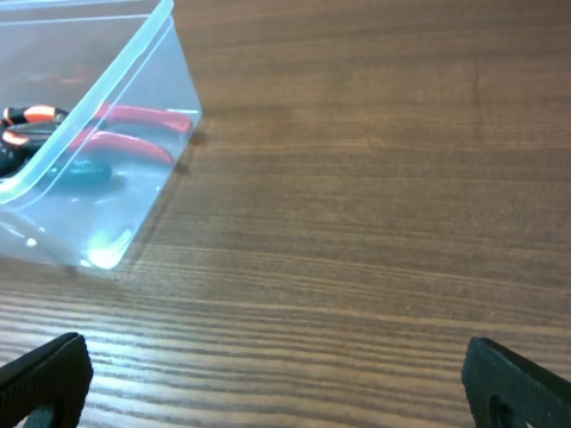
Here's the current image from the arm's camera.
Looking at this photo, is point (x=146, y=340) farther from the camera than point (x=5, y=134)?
No.
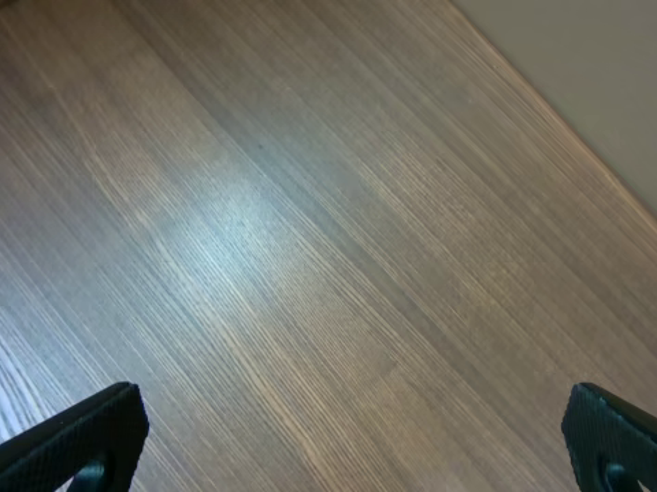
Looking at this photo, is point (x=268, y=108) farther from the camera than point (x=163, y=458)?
Yes.
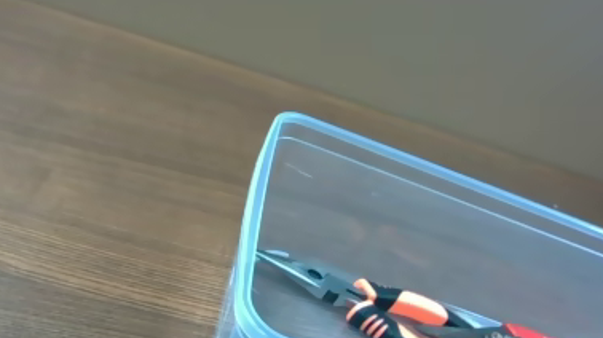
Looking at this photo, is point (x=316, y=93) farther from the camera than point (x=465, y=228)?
Yes.
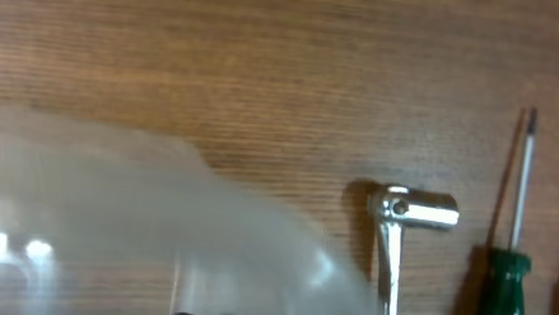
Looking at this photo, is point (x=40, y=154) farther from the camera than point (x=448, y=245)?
No.
